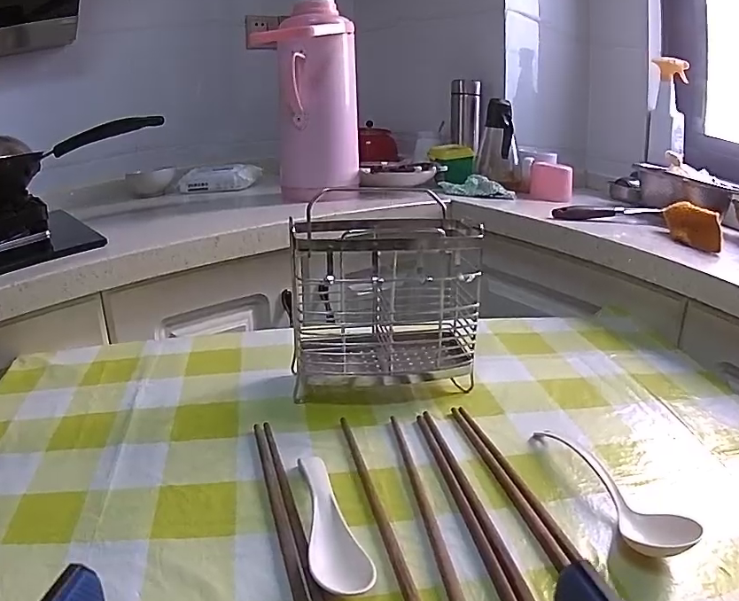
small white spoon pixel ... (337, 542)
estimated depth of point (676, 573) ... 10.8 in
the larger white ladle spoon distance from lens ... 12.5 in
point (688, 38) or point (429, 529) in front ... point (429, 529)
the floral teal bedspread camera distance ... can't see any floral teal bedspread
